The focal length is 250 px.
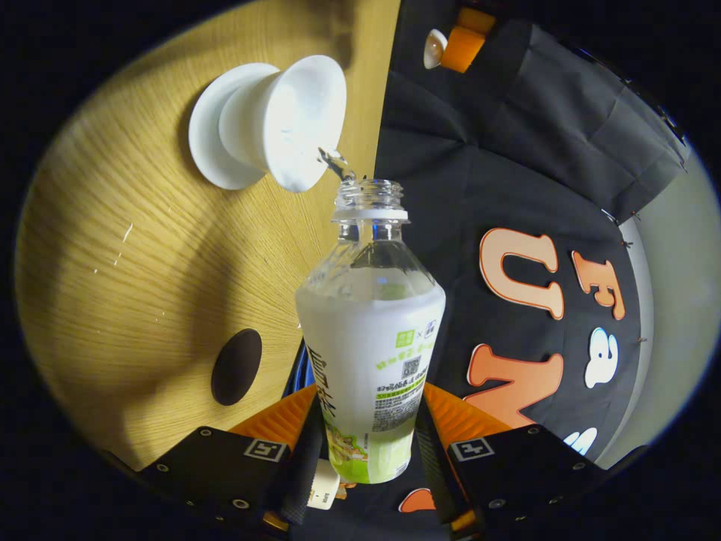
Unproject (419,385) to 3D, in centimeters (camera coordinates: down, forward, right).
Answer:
(5.7, 9.2, 2.6)

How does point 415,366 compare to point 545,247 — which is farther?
point 545,247

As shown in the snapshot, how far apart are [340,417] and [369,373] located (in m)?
0.041

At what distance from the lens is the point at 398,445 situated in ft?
0.328

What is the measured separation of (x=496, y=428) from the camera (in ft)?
0.230

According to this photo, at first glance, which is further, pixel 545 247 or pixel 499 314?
pixel 545 247

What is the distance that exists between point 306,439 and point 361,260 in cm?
9.0

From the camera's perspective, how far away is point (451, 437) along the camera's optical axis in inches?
2.81

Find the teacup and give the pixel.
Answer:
(282, 120)

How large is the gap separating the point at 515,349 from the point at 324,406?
0.583 metres

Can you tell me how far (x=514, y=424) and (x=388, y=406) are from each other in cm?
62.2

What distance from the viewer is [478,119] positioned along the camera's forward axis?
604 millimetres

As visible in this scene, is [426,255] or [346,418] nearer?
[346,418]

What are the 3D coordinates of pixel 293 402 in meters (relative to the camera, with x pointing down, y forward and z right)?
(0.081, 0.109, -0.037)

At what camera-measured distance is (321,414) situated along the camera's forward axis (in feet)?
0.351

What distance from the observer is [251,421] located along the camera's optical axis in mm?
84

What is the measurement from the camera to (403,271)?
0.084 meters

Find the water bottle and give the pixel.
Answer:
(369, 353)

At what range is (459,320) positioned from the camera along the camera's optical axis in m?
0.535
